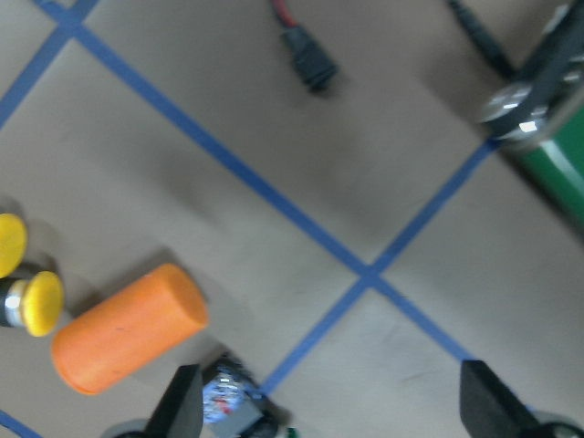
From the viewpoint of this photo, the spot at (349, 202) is 284 millimeters away.
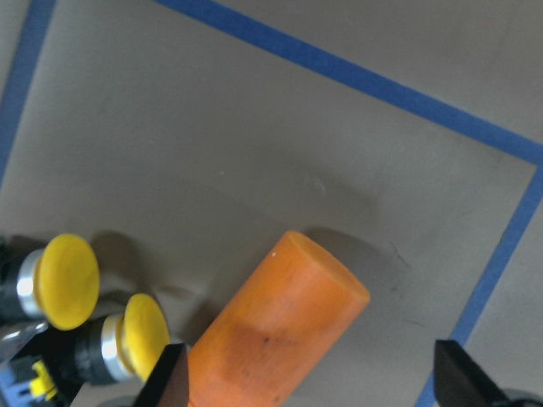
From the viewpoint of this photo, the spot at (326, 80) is 180 millimeters away.
